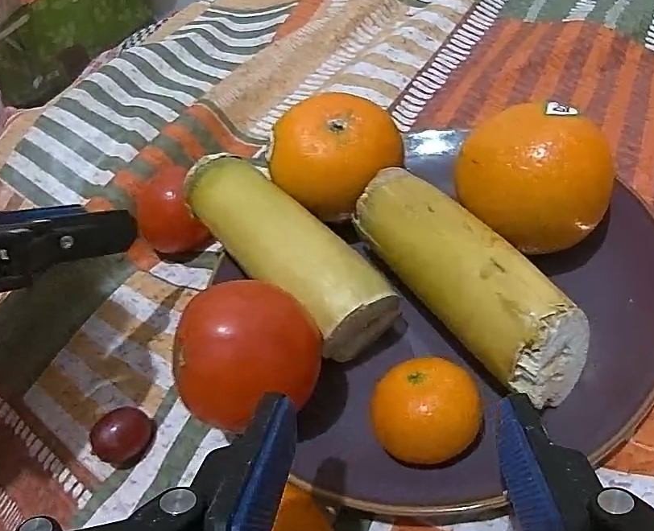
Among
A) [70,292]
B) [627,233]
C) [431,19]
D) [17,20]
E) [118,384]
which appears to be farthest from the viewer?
[17,20]

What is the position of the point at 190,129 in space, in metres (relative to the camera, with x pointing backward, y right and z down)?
(-0.304, -0.089, -0.087)

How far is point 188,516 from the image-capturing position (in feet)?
0.230

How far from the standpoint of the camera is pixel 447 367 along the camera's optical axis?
0.471ft

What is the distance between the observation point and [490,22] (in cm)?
32.3

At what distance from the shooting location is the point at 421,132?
10.45 inches

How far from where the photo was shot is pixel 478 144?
18.4 centimetres

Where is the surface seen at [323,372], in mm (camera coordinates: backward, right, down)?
(-185, -2, 40)

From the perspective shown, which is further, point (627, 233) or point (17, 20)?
point (17, 20)

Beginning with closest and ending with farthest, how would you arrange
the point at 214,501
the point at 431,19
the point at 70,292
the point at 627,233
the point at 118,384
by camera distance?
the point at 214,501
the point at 627,233
the point at 118,384
the point at 70,292
the point at 431,19

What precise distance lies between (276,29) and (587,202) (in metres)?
0.336

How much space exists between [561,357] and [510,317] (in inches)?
0.88

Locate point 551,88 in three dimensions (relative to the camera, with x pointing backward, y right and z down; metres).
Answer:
(-0.266, 0.132, -0.109)

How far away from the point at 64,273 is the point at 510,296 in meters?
0.235

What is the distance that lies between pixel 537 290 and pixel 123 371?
0.588ft

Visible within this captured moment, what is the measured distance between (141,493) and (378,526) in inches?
3.62

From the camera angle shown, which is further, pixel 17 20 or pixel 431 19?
pixel 17 20

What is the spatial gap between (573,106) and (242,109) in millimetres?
214

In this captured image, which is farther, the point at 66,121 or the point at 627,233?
the point at 66,121

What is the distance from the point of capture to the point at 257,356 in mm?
139

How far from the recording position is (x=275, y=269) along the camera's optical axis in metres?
0.185

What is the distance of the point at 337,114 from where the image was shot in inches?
8.35

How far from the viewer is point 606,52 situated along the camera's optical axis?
0.274 metres
